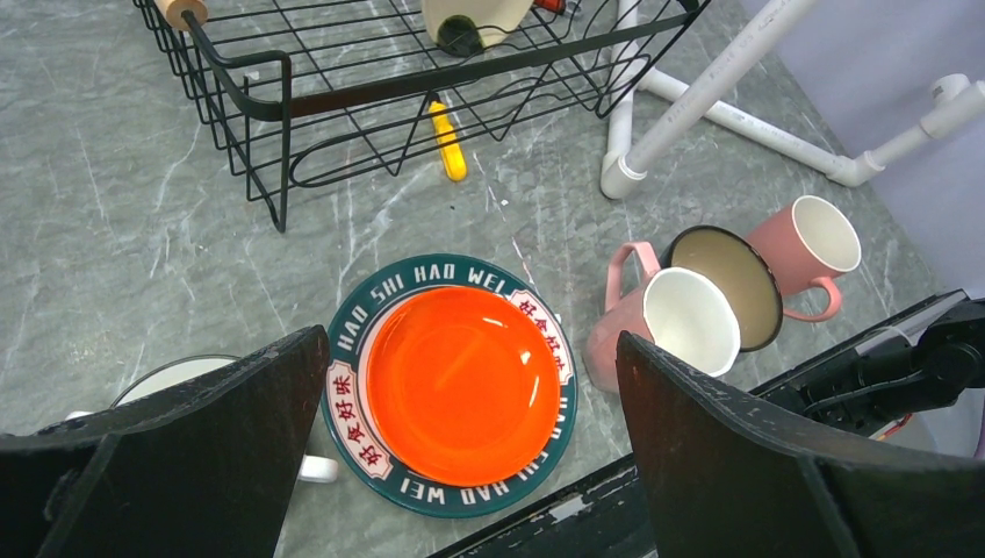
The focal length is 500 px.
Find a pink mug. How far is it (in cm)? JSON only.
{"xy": [805, 241], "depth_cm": 49.7}
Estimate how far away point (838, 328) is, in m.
0.574
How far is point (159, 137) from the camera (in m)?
0.402
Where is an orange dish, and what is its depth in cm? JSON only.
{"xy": [462, 384], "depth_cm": 39.1}
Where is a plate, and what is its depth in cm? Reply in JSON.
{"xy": [418, 273], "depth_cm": 40.8}
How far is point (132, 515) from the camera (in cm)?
6.9
